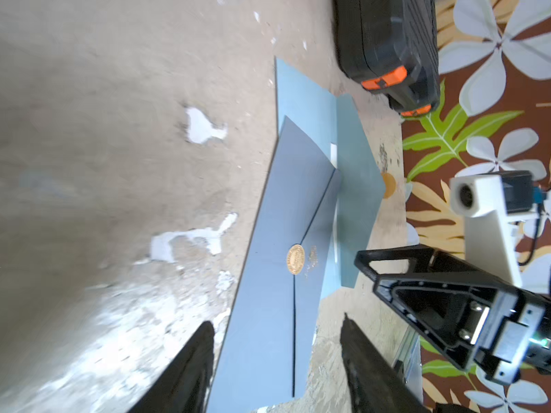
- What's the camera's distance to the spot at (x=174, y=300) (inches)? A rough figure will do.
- Roughly 5 in.
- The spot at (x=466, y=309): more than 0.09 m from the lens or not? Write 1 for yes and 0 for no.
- 1
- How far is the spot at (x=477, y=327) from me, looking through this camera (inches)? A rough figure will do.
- Roughly 6 in.
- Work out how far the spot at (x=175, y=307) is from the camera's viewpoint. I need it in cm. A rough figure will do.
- Roughly 14 cm.
